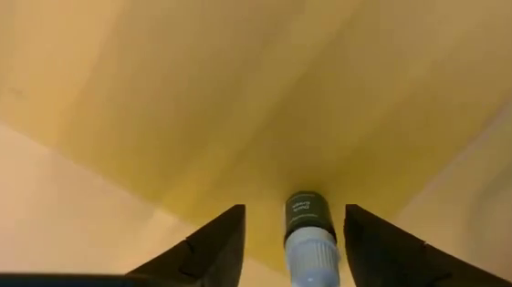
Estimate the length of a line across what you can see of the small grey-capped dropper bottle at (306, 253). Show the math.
Real size ≈ 1.6 cm
Endpoints: (286, 253), (339, 253)
Apparent size = 339 - 286 = 53 px
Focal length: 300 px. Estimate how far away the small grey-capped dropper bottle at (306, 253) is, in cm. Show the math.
Depth = focal length × real size / apparent size = 300 × 1.6 / 53 = 9.1 cm
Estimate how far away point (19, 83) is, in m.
0.109
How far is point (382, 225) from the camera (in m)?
0.084
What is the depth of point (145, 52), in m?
0.104
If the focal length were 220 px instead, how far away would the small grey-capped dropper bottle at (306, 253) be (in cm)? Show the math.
Depth = focal length × real size / apparent size = 220 × 1.6 / 53 = 6.6 cm
